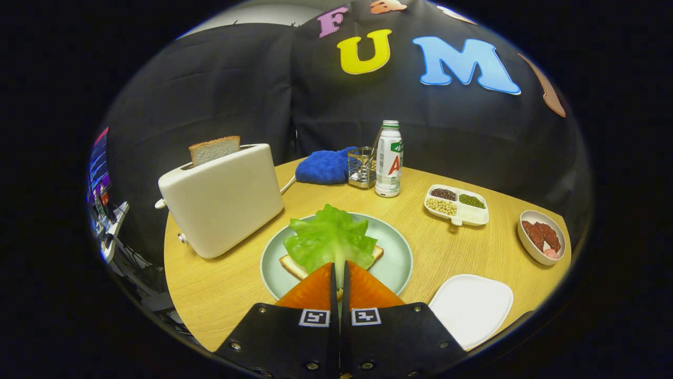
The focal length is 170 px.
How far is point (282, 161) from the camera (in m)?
1.15
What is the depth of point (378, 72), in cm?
51.4
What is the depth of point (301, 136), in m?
1.06
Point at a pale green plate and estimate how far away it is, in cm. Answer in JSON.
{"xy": [391, 269], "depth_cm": 21.0}
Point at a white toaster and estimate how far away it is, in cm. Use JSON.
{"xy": [223, 199], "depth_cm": 22.6}
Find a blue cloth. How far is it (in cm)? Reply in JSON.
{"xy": [323, 167], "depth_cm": 49.2}
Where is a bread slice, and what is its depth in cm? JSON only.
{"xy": [208, 150], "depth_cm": 22.9}
